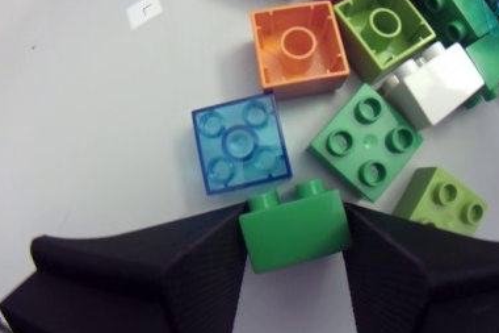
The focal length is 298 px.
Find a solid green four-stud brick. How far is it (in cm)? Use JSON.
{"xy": [366, 141], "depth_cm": 10.4}
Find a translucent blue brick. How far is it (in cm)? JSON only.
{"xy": [238, 142], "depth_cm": 10.3}
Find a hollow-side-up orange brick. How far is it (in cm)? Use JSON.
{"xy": [297, 45], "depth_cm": 11.2}
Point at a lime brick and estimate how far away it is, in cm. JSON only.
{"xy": [441, 200], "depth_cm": 9.9}
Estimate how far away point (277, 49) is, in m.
0.116
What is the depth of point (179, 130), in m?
0.121
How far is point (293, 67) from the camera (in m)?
0.110
